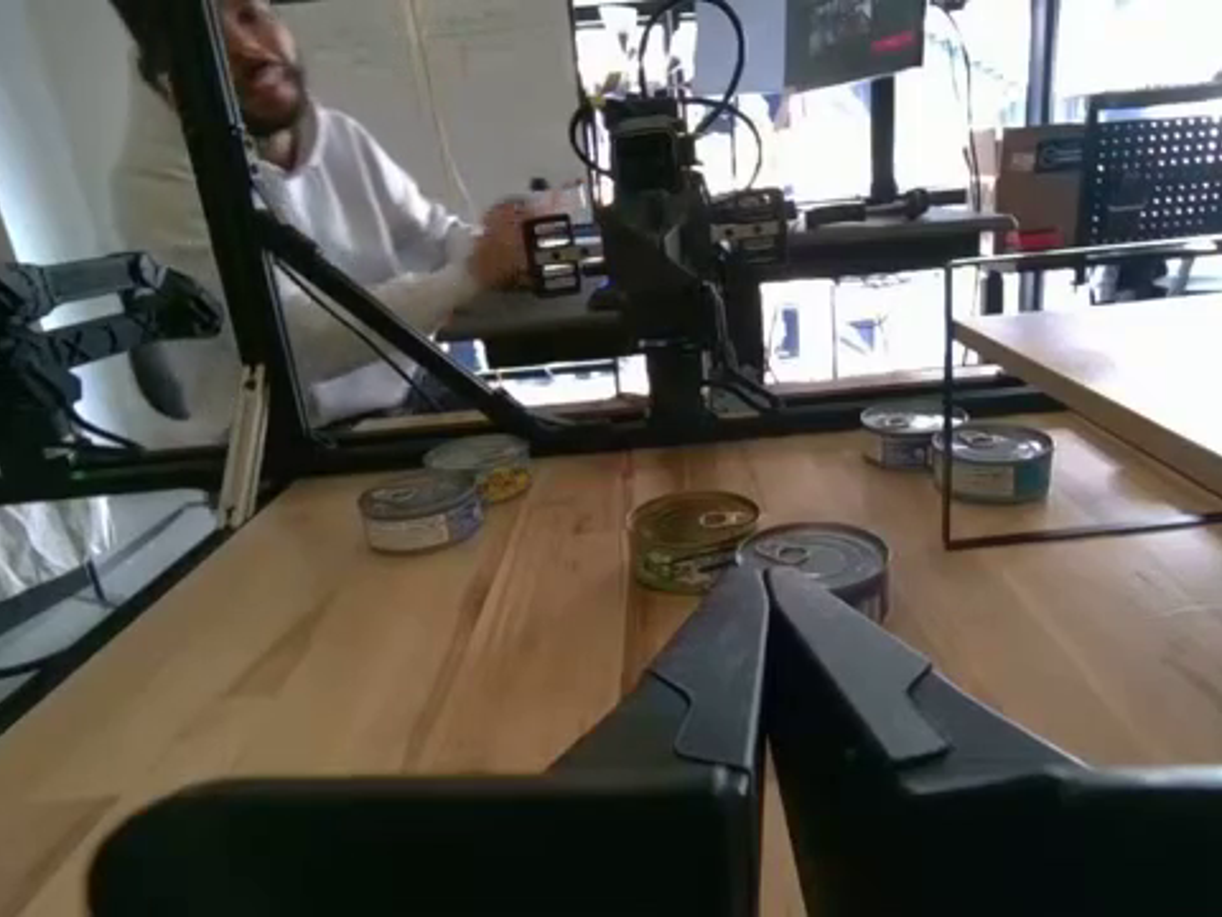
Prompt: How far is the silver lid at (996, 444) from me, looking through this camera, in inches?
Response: 23.9 inches.

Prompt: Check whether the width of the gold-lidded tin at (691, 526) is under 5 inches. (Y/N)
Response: Y.

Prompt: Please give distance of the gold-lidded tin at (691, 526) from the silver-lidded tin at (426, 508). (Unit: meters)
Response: 0.197 meters.

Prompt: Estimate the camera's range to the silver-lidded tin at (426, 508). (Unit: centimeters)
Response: 58.3 centimeters.

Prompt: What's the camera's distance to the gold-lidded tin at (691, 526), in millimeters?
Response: 518 millimeters.

